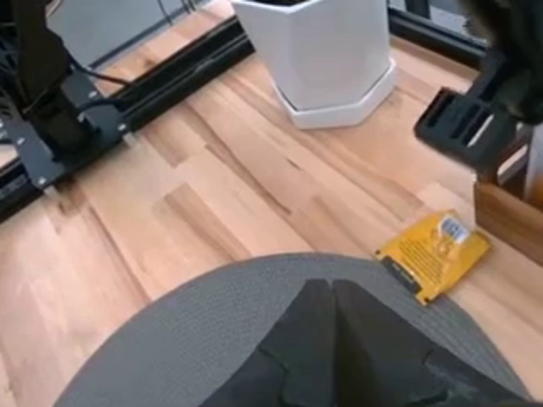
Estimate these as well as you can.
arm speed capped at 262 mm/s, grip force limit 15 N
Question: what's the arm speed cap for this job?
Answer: 262 mm/s

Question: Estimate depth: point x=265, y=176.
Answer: Its depth is about 0.538 metres.

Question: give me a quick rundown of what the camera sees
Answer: A wood-topped table with a round grey mat, a small packet, a white faceted planter, part of a brown wooden item at the right, and some black robot hardware and rails.

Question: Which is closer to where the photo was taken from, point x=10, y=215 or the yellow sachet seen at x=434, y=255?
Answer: The yellow sachet seen at x=434, y=255, by the look of it.

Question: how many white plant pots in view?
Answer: One

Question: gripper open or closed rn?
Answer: Looks closed, or nearly so

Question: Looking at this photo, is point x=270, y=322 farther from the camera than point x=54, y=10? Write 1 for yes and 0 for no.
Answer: 0

